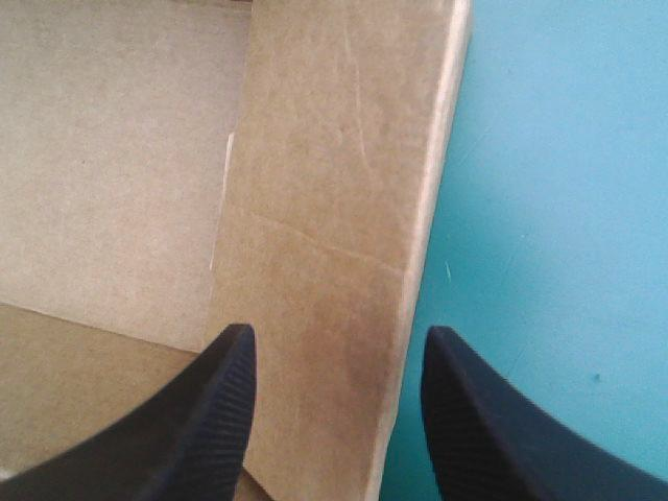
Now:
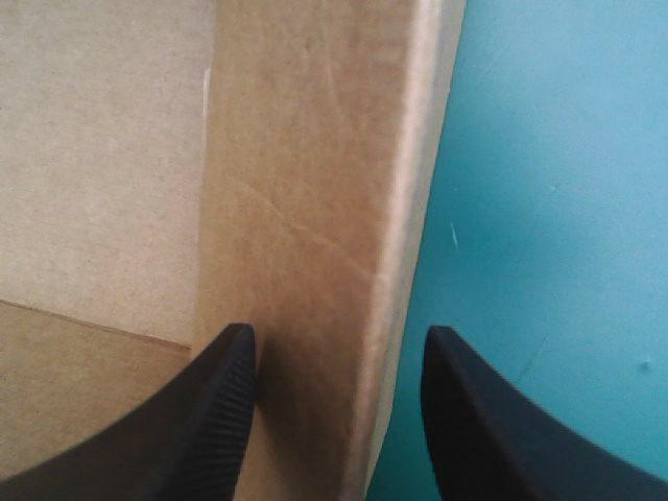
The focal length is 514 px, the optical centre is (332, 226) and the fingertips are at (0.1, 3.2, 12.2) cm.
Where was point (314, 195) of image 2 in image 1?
[348, 226]
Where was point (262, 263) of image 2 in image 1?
[294, 277]
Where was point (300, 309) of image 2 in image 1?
[336, 303]
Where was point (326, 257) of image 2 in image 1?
[361, 265]
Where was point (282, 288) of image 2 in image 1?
[316, 292]
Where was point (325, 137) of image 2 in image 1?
[358, 188]
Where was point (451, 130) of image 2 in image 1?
[445, 191]
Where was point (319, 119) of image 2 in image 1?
[353, 176]
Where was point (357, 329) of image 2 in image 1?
[391, 307]
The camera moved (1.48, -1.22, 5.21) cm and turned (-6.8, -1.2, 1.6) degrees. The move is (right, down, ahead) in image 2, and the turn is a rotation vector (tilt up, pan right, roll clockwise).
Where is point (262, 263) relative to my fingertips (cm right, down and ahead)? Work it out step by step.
Match in image 1: (294, 277)
Lens distortion: small
With the camera's turn undone = (294, 277) rotated by (6.8, 1.2, -1.6) degrees = (306, 217)
Disparity in y = 217 − 263 = -46 px
Pixels from centre = 217 − 226 = -9 px
Depth = (focal length × move down − pixels from centre × move ahead) ÷ disparity = (514 × (-1.22) − (-9) × 5.21) ÷ (-46) = (-627.08 − (-46.89)) ÷ (-46) = -580.19 ÷ (-46) = 12.6 cm
Right of the camera = (x − centre x) × depth ÷ focal length = (262 − 332) × 12.6 ÷ 514 = -1.7 cm
Down from the camera = (y − centre y) × depth ÷ focal length = (263 − 226) × 12.6 ÷ 514 = 0.9 cm
Offset = (right, down, depth) − fingertips = (-1.7, 0.9, 12.6) − (0.1, 3.2, 12.2) = (-1.8, -2.3, 0.4) cm
Between the fingers? no
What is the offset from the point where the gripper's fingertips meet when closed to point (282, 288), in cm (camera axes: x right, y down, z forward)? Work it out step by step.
Match in image 1: (316, 292)
Lens distortion: small
With the camera's turn undone = (316, 292) rotated by (6.8, 1.2, -1.6) degrees = (328, 231)
Disparity in y = 231 − 288 = -57 px
Pixels from centre = 231 − 226 = 5 px
Depth = (focal length × move down − pixels from centre × move ahead) ÷ disparity = (514 × (-1.22) − 5 × 5.21) ÷ (-57) = (-627.08 − 26.05) ÷ (-57) = -653.13 ÷ (-57) = 11.5 cm
Right of the camera = (x − centre x) × depth ÷ focal length = (282 − 332) × 11.5 ÷ 514 = -1.1 cm
Down from the camera = (y − centre y) × depth ÷ focal length = (288 − 226) × 11.5 ÷ 514 = 1.4 cm
Offset = (right, down, depth) − fingertips = (-1.1, 1.4, 11.5) − (0.1, 3.2, 12.2) = (-1.2, -1.8, -0.7) cm
Between the fingers? no
